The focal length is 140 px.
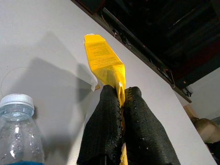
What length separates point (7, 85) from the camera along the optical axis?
159 mm

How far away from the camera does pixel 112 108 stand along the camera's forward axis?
0.219 feet

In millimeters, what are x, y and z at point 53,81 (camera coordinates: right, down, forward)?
(-88, 1, 214)

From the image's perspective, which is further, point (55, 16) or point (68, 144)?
point (55, 16)

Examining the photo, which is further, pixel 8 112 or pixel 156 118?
pixel 8 112

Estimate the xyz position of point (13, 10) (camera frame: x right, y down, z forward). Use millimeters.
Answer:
(-178, -130, 255)

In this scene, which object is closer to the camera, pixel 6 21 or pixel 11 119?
pixel 11 119

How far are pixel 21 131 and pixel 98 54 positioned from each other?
0.368 feet

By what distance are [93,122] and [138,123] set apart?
0.020 metres

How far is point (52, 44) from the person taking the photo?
0.890 feet

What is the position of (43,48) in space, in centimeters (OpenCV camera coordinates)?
(-11.9, -5.8, 24.5)

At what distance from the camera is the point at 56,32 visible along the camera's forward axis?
309mm

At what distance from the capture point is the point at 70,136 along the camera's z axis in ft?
0.574

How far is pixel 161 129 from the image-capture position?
0.063m

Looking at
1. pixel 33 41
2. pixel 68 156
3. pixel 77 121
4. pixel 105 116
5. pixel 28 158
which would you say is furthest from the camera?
pixel 33 41

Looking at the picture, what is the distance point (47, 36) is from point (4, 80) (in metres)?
0.146

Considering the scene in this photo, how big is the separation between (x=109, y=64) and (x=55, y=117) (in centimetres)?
10.2

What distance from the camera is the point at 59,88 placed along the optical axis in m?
0.212

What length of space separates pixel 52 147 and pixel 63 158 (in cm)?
1.8

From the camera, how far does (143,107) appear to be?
70 mm

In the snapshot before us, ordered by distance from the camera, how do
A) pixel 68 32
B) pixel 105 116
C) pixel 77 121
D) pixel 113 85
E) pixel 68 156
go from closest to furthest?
pixel 105 116 < pixel 113 85 < pixel 68 156 < pixel 77 121 < pixel 68 32

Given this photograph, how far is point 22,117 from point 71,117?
67 millimetres

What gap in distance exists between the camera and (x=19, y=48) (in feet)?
0.682
